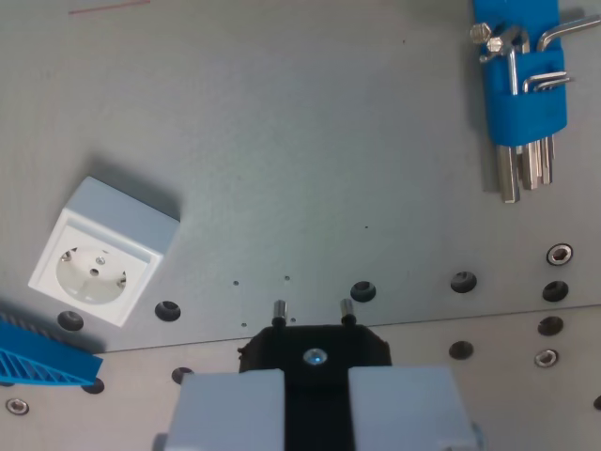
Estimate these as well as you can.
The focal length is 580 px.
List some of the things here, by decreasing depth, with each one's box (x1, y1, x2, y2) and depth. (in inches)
- blue plastic part: [0, 320, 102, 385]; 15.2 in
- white power socket: [28, 178, 179, 327]; 12.9 in
- blue plastic part: [473, 0, 567, 147]; 12.8 in
- blue hex key set: [470, 0, 601, 203]; 12.6 in

